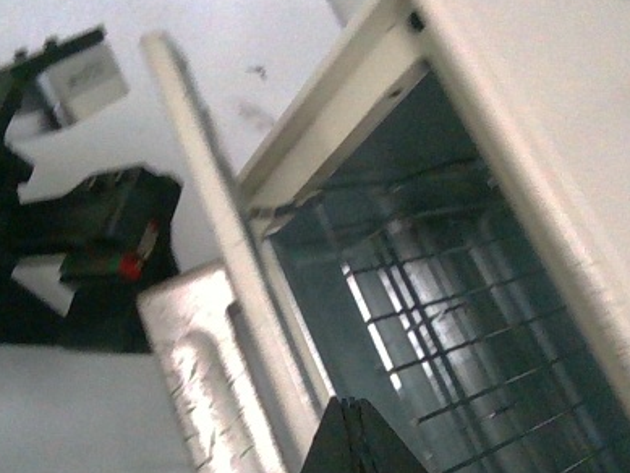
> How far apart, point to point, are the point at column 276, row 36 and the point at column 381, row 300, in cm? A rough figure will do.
25
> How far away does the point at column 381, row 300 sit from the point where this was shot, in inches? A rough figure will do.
15
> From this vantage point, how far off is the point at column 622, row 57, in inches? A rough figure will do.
11
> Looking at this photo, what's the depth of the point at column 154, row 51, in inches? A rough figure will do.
7
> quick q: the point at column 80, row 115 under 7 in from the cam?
No.
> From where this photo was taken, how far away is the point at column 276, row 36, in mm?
519
